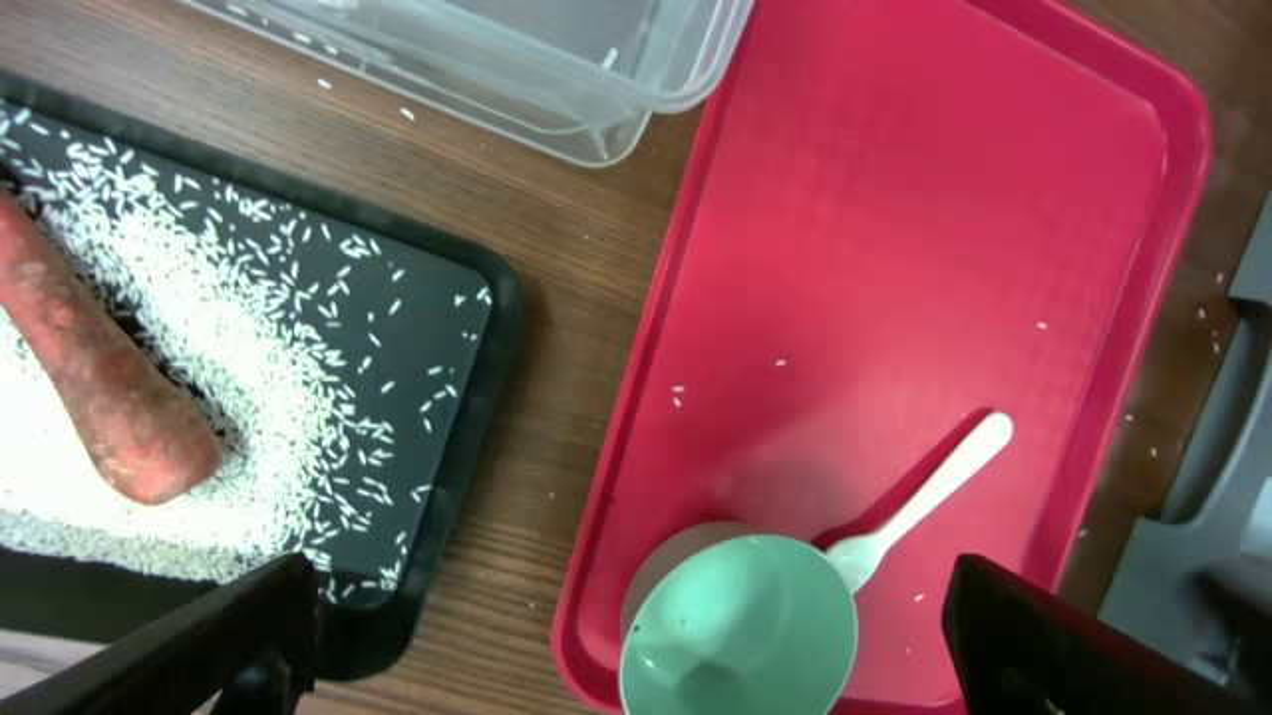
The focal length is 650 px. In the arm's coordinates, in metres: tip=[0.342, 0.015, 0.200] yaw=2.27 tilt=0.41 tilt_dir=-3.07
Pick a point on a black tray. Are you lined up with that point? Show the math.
Black tray: at (68, 598)
Spot straight below the gripper: (521, 373)
Error right in the image ≈ -0.177 m
Error up in the image ≈ -0.081 m
Image right, in the arm's axes = (cos(yaw), sin(yaw)) = (cos(2.27), sin(2.27)) = (-0.644, 0.765)
Image up, in the arm's axes = (-sin(yaw), cos(yaw)) = (-0.765, -0.644)
Move = error right * image right + error up * image up = -0.177 * (-0.644, 0.765) + (-0.081) * (-0.765, -0.644) = (0.176, -0.083) m
Goal = tip + move = (0.342, 0.015) + (0.176, -0.083) = (0.518, -0.068) m
Distance to move = sqrt(0.176^2 + (-0.083)^2) = 0.195 m
Lined up (within 0.02 m)? 0.195 >= 0.02, so no
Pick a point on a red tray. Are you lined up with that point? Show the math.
Red tray: at (947, 175)
Spot straight below the gripper: (521, 373)
Error right in the image ≈ 0.223 m
Error up in the image ≈ 0.101 m
Image right, in the arm's axes = (cos(yaw), sin(yaw)) = (cos(2.27), sin(2.27)) = (-0.644, 0.765)
Image up, in the arm's axes = (-sin(yaw), cos(yaw)) = (-0.765, -0.644)
Move = error right * image right + error up * image up = 0.223 * (-0.644, 0.765) + 0.101 * (-0.765, -0.644) = (-0.221, 0.106) m
Goal = tip + move = (0.342, 0.015) + (-0.221, 0.106) = (0.121, 0.121) m
Distance to move = sqrt((-0.221)^2 + 0.106^2) = 0.245 m
Lined up (within 0.02 m)? 0.245 >= 0.02, so no
